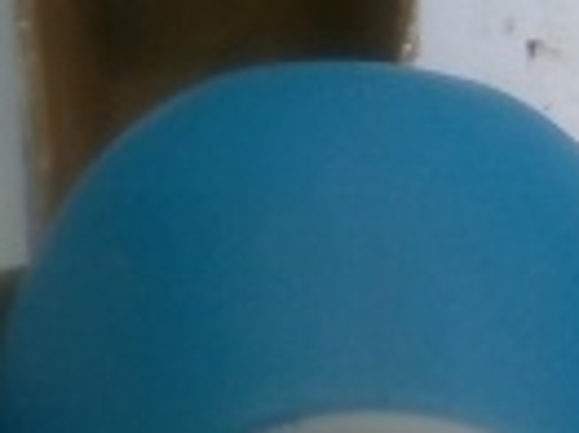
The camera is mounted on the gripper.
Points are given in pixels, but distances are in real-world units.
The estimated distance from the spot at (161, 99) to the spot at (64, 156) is 13.6 centimeters.
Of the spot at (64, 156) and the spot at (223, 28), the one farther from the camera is the spot at (223, 28).
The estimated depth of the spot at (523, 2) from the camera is 41.1 centimeters.
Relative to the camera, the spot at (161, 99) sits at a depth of 40.3 centimeters.
